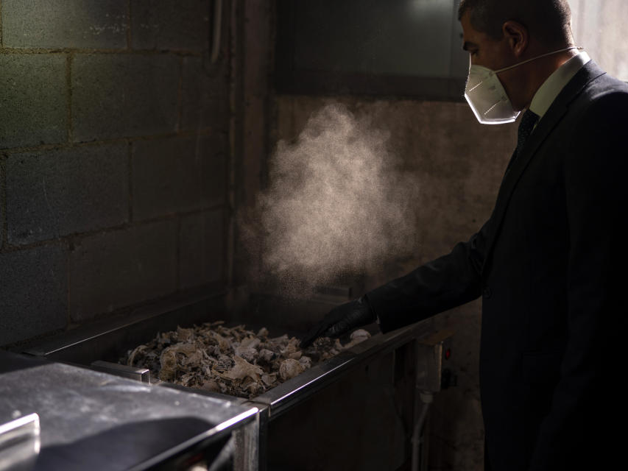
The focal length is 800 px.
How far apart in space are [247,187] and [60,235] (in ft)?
2.59

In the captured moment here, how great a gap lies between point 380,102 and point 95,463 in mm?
1711

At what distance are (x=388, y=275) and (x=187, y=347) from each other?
0.77 m

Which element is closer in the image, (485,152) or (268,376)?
(268,376)

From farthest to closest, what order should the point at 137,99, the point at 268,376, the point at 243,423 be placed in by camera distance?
the point at 137,99 > the point at 268,376 > the point at 243,423

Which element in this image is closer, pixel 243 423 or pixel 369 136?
pixel 243 423

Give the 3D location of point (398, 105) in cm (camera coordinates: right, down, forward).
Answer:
(26, -40, 247)

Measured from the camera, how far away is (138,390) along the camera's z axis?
1264 millimetres

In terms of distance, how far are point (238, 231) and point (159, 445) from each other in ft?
5.52

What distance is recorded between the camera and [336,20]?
256 cm

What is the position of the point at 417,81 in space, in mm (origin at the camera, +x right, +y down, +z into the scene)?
(316, -473, 2454)

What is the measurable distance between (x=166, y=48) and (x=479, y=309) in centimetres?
122

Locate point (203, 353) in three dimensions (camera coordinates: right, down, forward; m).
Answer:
(-0.28, 0.30, 2.04)

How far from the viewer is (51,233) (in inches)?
79.7

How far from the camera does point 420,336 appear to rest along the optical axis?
2190 mm

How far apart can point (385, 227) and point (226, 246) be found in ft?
1.85

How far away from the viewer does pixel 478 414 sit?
8.15 feet

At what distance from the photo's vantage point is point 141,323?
6.98ft

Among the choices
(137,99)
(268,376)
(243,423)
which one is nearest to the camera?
(243,423)

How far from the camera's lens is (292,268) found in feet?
8.51

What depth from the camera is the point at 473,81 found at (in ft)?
5.23

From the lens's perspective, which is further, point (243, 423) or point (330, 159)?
point (330, 159)

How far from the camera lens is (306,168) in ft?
8.55
